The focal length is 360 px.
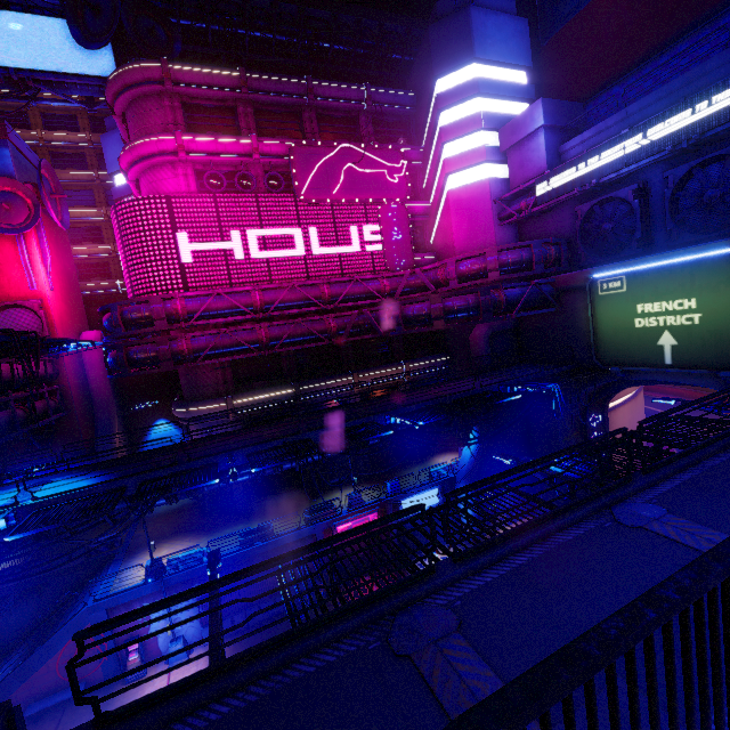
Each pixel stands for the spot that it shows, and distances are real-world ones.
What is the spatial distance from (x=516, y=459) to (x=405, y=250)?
24558 mm

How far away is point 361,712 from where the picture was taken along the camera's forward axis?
4.28 m

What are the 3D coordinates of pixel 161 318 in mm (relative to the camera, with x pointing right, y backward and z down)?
(-12995, -23297, -2949)

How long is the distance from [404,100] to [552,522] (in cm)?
3597

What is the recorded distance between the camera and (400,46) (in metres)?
38.6

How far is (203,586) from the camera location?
4.79 meters

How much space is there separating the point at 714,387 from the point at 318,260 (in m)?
25.0

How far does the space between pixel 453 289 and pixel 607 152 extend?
12.1 metres

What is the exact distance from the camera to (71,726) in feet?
59.4

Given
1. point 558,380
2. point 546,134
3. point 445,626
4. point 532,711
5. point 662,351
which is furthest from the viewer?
point 546,134

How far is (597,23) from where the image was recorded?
2769cm

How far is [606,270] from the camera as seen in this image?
21.2 metres

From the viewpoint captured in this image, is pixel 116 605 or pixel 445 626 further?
pixel 116 605

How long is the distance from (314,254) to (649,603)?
94.5 feet

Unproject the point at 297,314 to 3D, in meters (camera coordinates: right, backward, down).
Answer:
(-5.58, -30.03, -4.18)

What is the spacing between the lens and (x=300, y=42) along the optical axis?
3472 cm

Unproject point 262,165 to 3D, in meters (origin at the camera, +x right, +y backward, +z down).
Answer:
(-7.90, -28.25, -15.41)

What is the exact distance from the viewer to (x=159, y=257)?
24.4 meters

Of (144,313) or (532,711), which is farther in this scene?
(144,313)

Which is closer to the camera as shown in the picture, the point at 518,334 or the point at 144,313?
the point at 144,313

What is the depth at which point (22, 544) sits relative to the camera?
576 inches

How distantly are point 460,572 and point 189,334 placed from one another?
73.2 ft

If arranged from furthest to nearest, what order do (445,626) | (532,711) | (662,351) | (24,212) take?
(24,212), (662,351), (445,626), (532,711)
